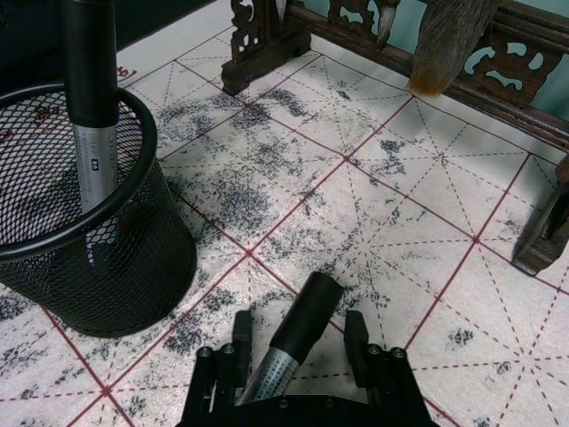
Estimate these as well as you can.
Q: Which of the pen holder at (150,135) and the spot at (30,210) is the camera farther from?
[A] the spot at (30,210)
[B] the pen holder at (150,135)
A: [A] the spot at (30,210)
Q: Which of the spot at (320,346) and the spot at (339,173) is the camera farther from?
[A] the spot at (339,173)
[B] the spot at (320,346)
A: [A] the spot at (339,173)
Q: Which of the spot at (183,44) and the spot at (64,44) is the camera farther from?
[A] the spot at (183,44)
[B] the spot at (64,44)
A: [A] the spot at (183,44)
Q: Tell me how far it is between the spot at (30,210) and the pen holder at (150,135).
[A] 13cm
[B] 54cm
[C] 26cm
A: [A] 13cm
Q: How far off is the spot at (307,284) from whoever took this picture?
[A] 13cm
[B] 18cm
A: [B] 18cm
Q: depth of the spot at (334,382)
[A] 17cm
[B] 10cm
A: [A] 17cm
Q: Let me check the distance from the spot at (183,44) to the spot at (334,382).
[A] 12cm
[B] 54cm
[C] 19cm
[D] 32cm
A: [D] 32cm
